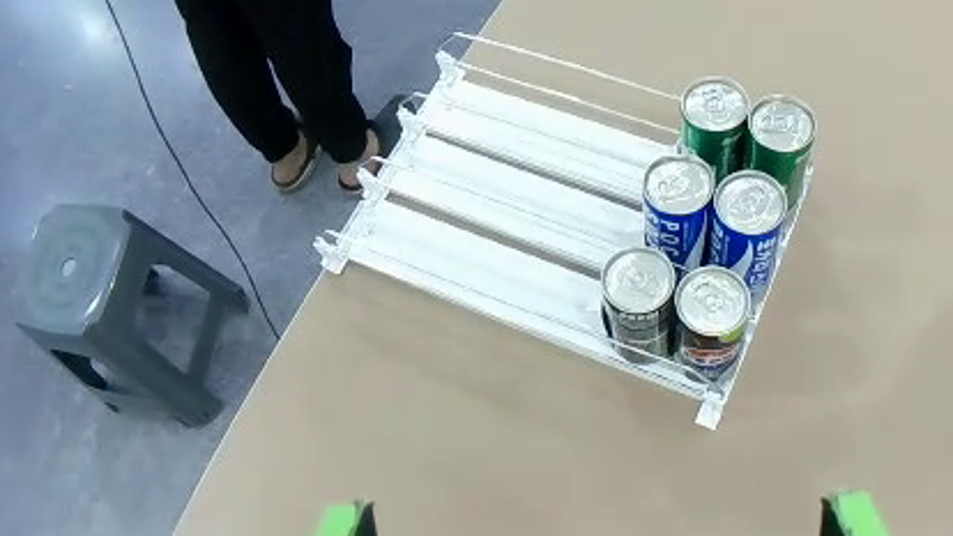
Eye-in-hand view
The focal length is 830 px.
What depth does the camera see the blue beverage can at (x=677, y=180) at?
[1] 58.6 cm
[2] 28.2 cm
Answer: [1] 58.6 cm
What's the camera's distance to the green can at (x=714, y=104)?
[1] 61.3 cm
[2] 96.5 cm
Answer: [1] 61.3 cm
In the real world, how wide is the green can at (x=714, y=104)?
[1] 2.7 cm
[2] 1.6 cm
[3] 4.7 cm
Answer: [3] 4.7 cm
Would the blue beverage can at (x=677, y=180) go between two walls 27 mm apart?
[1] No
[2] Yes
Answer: [1] No
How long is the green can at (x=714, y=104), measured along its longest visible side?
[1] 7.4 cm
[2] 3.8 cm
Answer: [1] 7.4 cm
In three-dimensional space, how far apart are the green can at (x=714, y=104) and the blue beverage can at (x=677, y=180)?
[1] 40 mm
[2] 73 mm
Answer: [2] 73 mm
